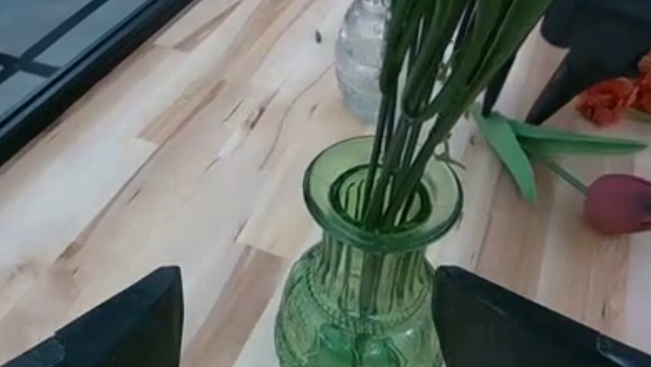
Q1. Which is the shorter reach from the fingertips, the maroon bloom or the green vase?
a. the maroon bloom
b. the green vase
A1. b. the green vase

